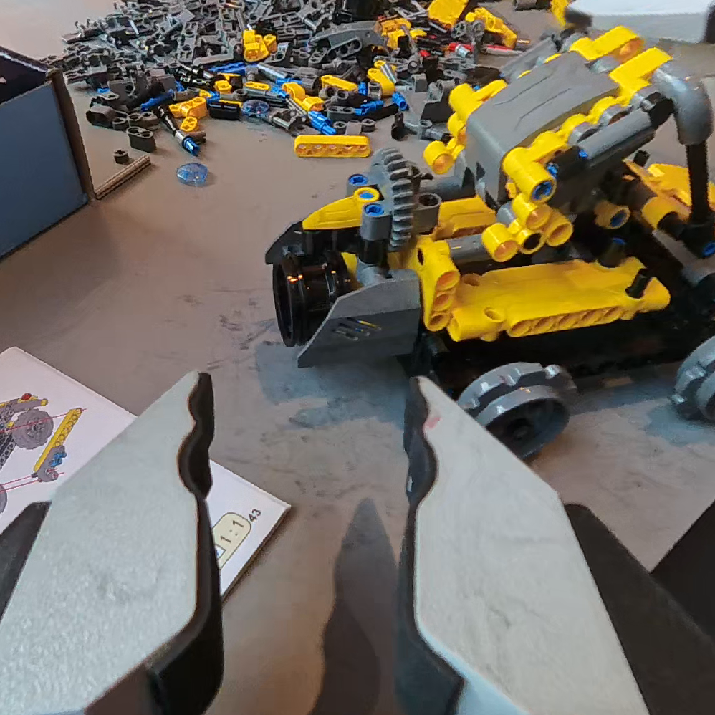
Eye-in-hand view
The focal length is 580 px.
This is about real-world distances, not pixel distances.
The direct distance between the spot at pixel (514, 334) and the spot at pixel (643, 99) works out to 6.7 cm.
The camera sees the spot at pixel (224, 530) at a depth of 16.4 cm.
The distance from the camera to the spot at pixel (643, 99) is 16.2 cm.
